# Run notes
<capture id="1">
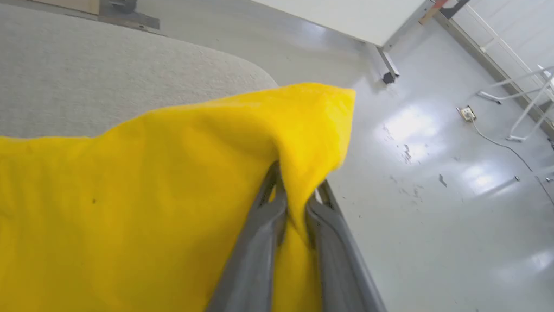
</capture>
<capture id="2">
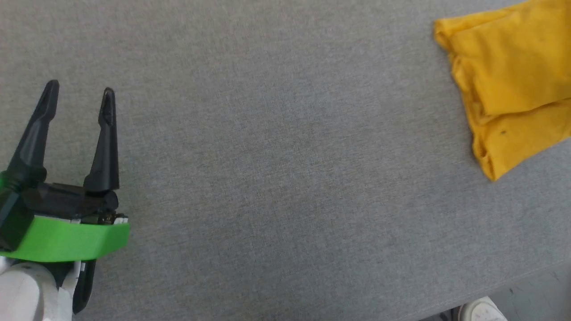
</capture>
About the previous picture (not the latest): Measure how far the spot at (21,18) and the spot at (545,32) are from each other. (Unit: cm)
318.4

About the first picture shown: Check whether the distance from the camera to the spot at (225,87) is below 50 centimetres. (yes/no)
Yes.

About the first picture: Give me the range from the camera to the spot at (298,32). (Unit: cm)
112.2

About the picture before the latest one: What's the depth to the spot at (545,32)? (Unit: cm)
203.2

